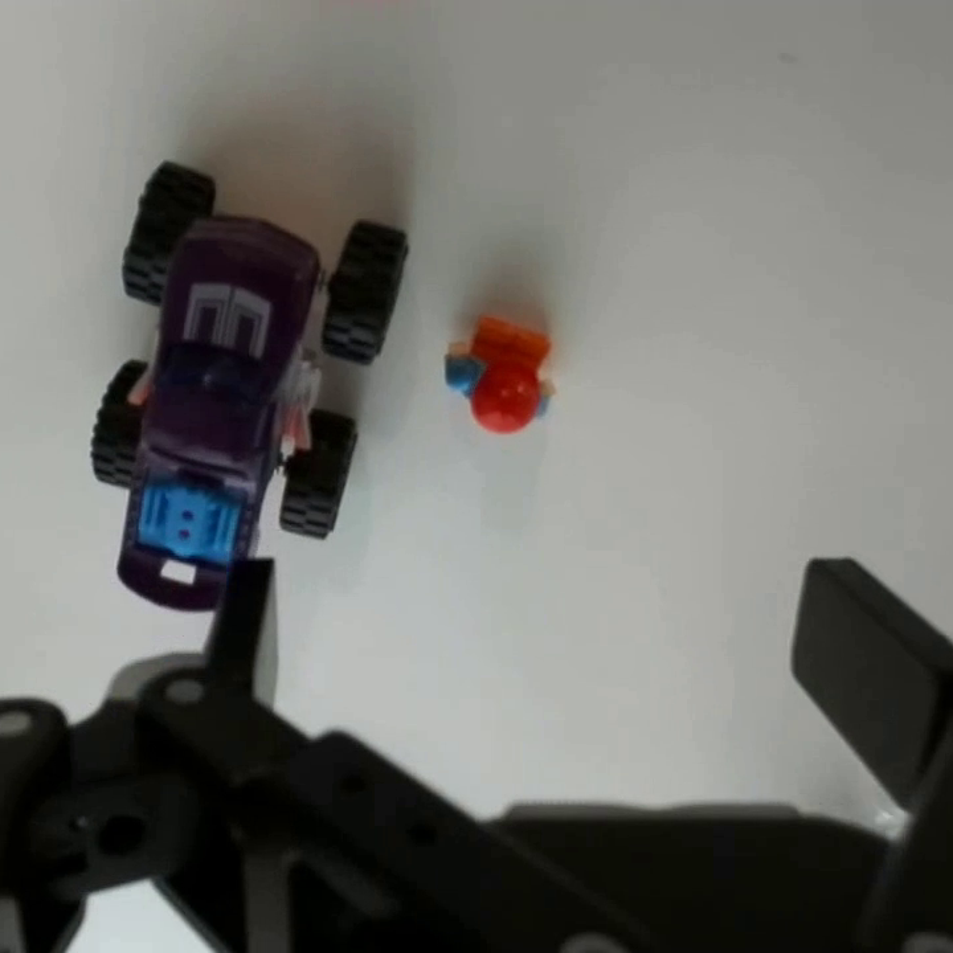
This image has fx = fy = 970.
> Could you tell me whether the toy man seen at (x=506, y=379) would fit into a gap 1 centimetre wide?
No
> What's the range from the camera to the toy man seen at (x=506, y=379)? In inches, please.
8.2 inches
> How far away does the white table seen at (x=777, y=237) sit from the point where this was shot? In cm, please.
20.2 centimetres
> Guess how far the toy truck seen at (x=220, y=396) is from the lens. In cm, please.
17.9 centimetres
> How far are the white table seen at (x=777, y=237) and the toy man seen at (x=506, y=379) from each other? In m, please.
0.063 metres
